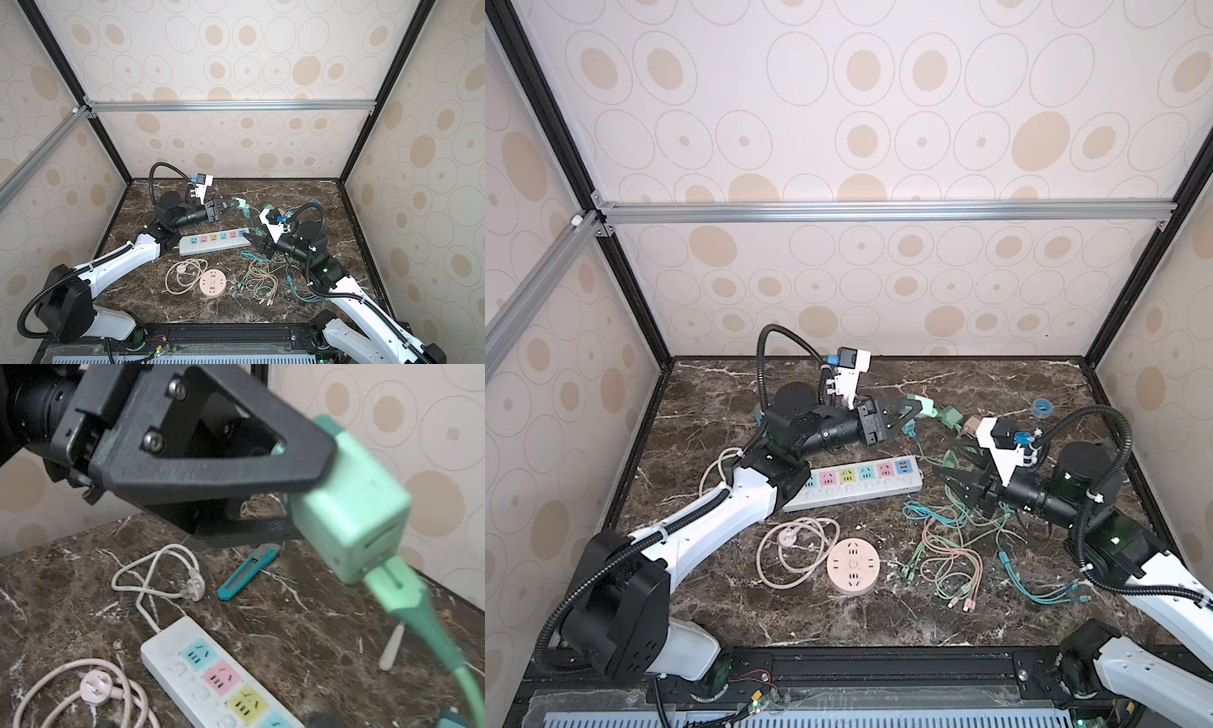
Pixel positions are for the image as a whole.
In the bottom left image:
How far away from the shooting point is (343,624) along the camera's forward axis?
1.816 feet

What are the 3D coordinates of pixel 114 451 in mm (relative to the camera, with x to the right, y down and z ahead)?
(-48, -33, 134)

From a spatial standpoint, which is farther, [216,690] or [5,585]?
[5,585]

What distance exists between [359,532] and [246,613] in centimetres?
45.8

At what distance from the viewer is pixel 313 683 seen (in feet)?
1.562

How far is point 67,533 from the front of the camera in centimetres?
76.4

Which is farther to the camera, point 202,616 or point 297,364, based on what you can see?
point 297,364

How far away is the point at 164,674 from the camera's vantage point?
1.443 ft

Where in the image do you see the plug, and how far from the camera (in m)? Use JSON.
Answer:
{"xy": [350, 508], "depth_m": 0.116}

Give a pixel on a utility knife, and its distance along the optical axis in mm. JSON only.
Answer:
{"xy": [249, 571], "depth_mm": 621}

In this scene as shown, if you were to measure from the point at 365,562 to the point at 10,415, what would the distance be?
0.656 feet

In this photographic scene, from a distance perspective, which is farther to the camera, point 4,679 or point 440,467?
point 440,467

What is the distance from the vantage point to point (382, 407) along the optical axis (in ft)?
2.131

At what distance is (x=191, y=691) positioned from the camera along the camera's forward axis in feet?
1.388

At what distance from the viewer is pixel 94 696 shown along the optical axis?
42.6 centimetres

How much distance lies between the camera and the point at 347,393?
699mm

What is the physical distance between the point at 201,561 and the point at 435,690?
0.376 m

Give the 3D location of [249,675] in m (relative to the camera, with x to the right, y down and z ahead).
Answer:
(0.006, 0.140, 0.444)

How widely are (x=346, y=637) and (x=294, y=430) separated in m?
0.458
